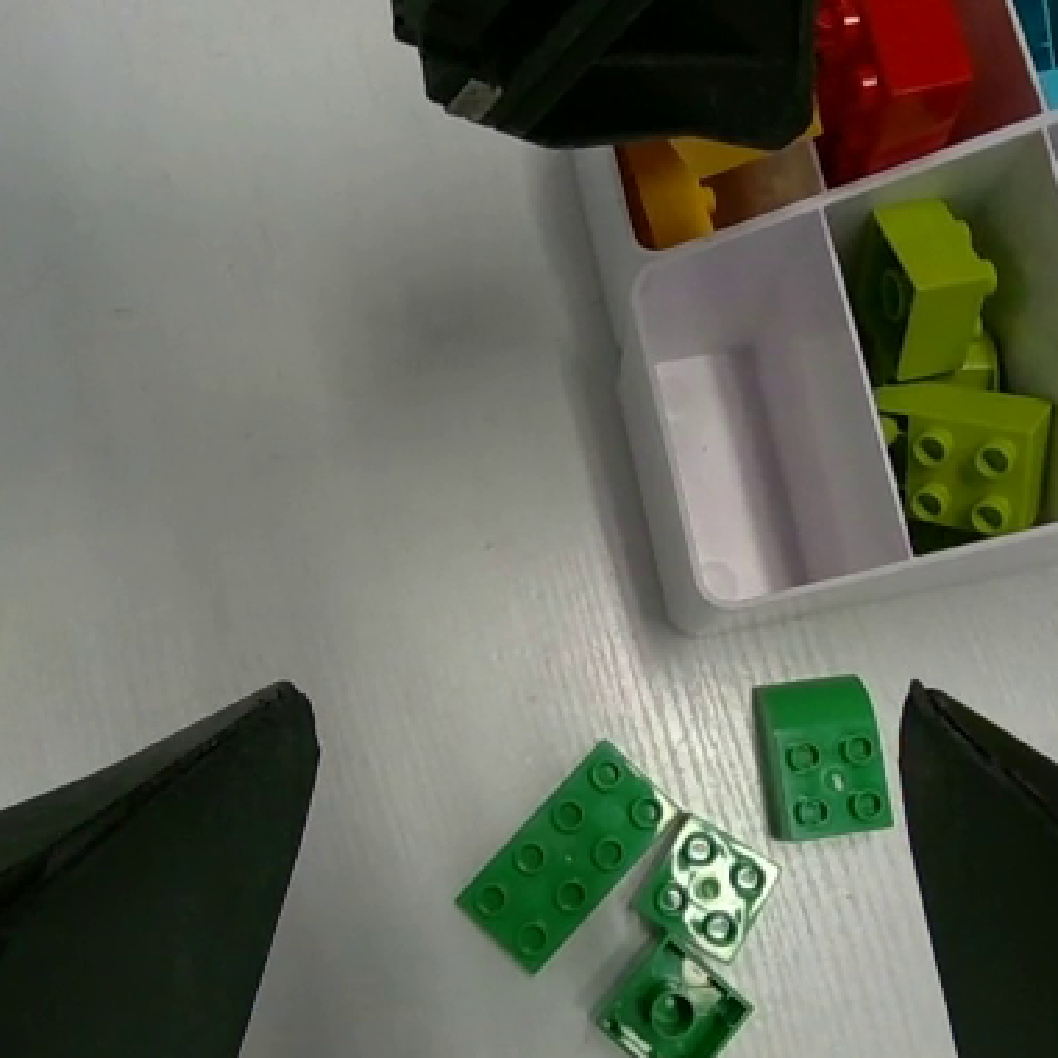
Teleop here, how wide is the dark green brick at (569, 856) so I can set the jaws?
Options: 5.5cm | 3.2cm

3.2cm

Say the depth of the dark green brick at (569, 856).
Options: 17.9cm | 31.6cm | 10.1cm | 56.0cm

31.6cm

